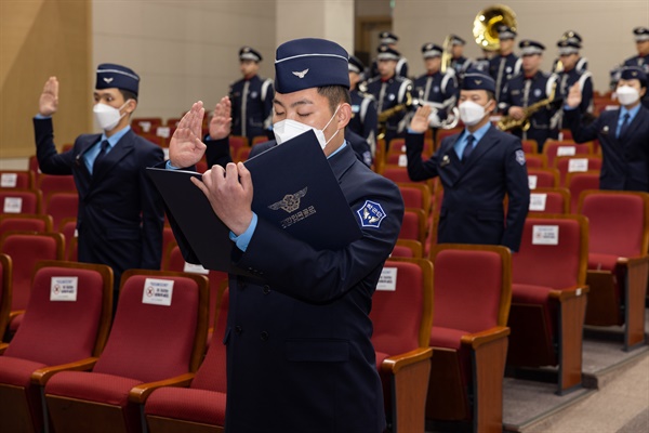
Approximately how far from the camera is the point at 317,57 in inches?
92.7

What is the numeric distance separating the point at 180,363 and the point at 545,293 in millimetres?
2008

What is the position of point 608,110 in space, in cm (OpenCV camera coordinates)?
(210, -78, 741)

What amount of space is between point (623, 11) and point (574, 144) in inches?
184

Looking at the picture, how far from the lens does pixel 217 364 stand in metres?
3.93

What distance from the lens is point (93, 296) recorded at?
4402 millimetres

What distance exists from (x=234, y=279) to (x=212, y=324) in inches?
92.1

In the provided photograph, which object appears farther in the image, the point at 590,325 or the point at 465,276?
the point at 590,325

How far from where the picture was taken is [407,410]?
156 inches

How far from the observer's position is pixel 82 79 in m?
13.4

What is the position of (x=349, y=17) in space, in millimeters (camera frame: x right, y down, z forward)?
(336, -2626, 13234)

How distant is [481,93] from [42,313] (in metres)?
2.59

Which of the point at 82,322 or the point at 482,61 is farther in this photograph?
the point at 482,61

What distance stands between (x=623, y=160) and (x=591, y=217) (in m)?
1.19

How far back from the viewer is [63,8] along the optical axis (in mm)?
13016

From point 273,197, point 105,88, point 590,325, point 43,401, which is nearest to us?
point 273,197

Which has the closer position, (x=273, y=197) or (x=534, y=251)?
(x=273, y=197)

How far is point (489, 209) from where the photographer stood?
534cm

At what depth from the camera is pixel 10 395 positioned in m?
4.16

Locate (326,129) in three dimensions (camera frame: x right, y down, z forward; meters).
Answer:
(0.00, -0.20, 2.34)

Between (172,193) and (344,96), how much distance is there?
0.47m

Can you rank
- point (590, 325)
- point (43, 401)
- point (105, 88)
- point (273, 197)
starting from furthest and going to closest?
point (590, 325) → point (105, 88) → point (43, 401) → point (273, 197)

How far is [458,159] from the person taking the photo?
540 cm
